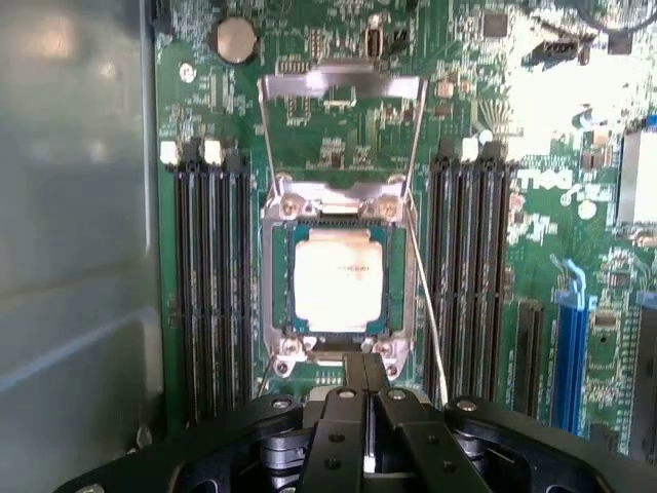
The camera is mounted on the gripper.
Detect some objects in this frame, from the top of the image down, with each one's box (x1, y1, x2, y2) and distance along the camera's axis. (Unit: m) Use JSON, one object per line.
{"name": "silver metal panel", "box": [0, 0, 162, 493], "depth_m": 0.148}
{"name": "green motherboard", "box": [154, 0, 657, 461], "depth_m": 0.191}
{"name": "metal CPU socket bracket", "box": [258, 60, 428, 380], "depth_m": 0.192}
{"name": "silver metal panel", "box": [617, 131, 657, 224], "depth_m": 0.182}
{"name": "black memory slot", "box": [434, 161, 455, 385], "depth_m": 0.197}
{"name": "black memory slot", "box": [481, 162, 511, 401], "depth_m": 0.189}
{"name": "black memory slot", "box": [474, 162, 499, 399], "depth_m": 0.195}
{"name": "black memory slot", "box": [468, 163, 490, 394], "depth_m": 0.192}
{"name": "black memory slot", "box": [446, 163, 467, 394], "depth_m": 0.196}
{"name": "black memory slot", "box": [424, 163, 443, 402], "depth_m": 0.197}
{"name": "black memory slot", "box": [460, 164, 478, 394], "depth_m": 0.193}
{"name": "black memory slot", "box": [235, 173, 252, 407], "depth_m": 0.207}
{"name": "black memory slot", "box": [188, 173, 206, 421], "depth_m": 0.197}
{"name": "black memory slot", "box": [173, 174, 196, 422], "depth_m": 0.197}
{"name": "black memory slot", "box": [196, 174, 216, 420], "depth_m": 0.209}
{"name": "black memory slot", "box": [216, 174, 234, 411], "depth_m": 0.209}
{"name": "blue expansion slot", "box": [552, 259, 597, 434], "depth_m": 0.185}
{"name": "black memory slot", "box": [513, 300, 544, 418], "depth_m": 0.193}

